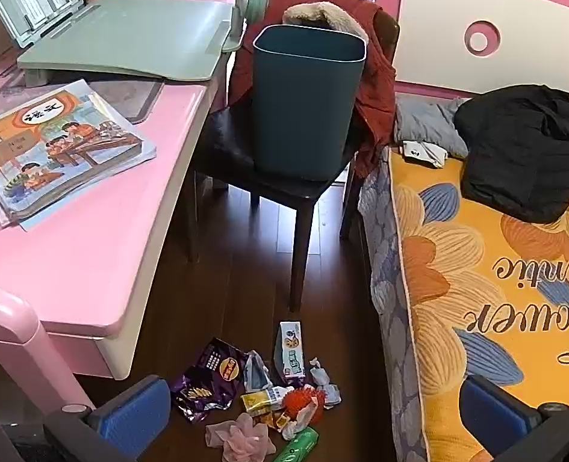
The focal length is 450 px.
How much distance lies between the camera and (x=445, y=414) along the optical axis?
2.193 feet

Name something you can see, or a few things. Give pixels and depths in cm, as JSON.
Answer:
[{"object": "dark teal bin", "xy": [306, 105], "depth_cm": 82.7}, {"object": "pink desk", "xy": [92, 255], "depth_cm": 41.9}, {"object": "purple snack bag", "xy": [209, 379], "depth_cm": 105.3}, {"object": "green wrapper", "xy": [294, 461], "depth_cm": 91.8}, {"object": "small carton", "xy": [291, 349], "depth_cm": 112.6}, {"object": "black chair", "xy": [273, 177], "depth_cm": 96.8}]

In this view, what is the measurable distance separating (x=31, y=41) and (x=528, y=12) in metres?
1.261

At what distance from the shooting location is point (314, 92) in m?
0.804

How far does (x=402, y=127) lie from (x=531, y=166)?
1.159 ft

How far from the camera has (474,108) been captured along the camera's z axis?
1152mm

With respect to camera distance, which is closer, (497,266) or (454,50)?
(497,266)

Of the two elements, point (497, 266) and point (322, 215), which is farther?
point (322, 215)

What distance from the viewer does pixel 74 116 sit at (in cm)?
55.8

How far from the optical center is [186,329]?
3.940 ft

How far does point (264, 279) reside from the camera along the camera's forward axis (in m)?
1.343

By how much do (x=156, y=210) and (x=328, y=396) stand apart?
760 mm

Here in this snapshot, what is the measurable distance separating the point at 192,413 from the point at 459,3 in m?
1.287

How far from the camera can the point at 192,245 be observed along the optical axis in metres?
1.336

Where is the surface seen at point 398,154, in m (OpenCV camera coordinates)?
(0.293, -0.203, 1.140)

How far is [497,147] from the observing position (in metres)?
1.066

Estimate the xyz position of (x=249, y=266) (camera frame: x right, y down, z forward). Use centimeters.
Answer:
(-10.7, 10.9, 137.7)

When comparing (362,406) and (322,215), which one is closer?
(362,406)
